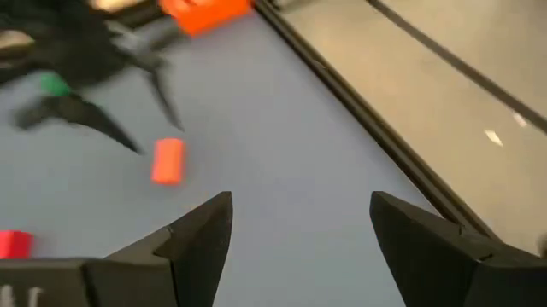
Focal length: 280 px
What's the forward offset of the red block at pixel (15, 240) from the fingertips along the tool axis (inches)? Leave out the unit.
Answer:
6.4
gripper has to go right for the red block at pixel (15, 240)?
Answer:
no
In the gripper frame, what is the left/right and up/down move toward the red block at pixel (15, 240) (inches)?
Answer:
left: 12.1, down: 5.8
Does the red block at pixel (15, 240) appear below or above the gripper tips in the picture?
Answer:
below
